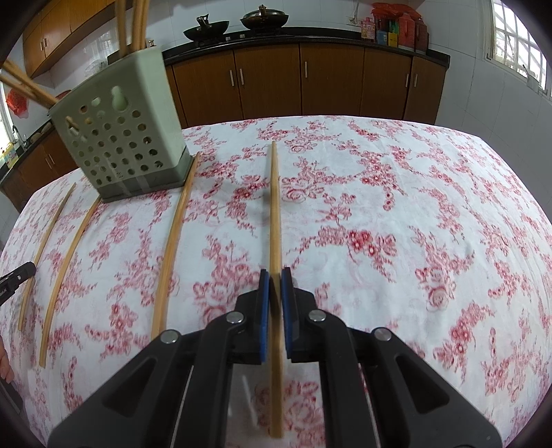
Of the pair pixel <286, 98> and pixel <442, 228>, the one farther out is pixel <286, 98>.
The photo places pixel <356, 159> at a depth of 22 cm.
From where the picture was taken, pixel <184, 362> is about 6 cm away.
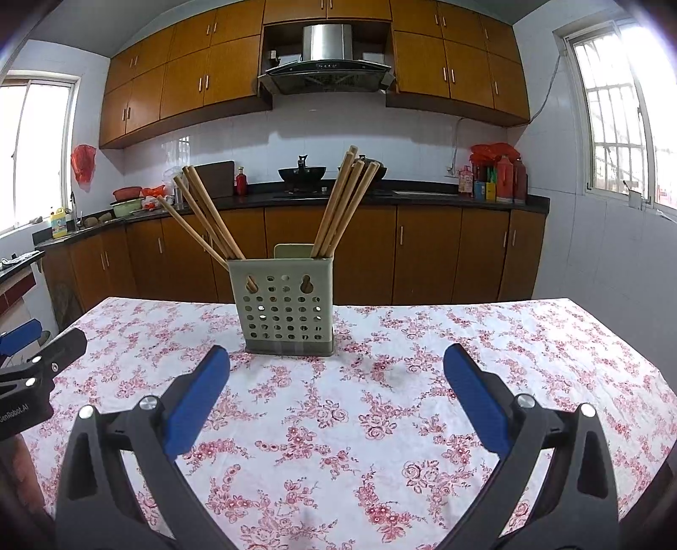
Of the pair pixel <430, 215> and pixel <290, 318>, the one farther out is pixel <430, 215>.
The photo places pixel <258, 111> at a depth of 170 cm.
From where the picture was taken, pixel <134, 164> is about 181 cm away.
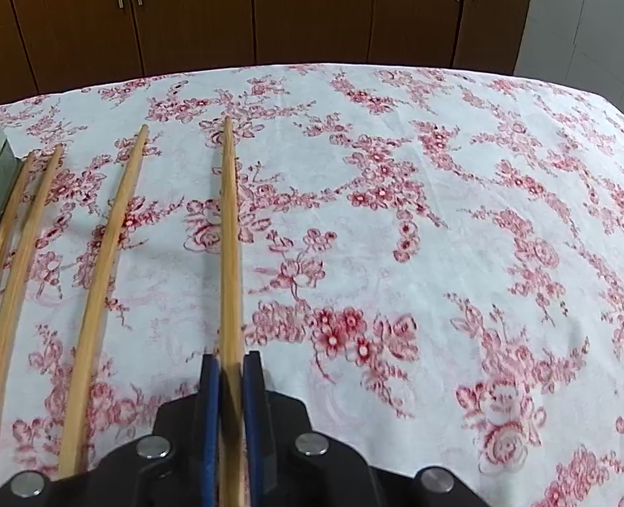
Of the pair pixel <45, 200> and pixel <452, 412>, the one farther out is pixel <45, 200>.
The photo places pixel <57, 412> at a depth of 11 cm.
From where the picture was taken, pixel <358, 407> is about 13 cm away.
